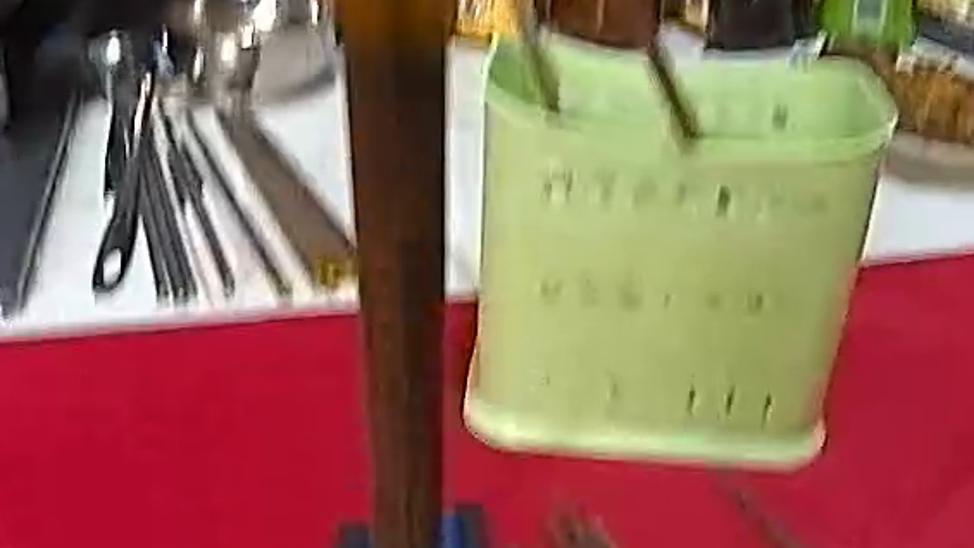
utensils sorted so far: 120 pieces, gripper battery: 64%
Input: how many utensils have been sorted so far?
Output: 120 pieces have been sorted so far.
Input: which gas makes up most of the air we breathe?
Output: nitrogen
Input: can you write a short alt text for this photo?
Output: a blurry close-up of a light green container with slots in its side above a red surface, with metal utensils off to the left.
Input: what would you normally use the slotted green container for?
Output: it's normally used to hold cutlery or utensils and let them drain.
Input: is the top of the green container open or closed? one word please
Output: open
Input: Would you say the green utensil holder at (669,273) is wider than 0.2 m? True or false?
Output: False
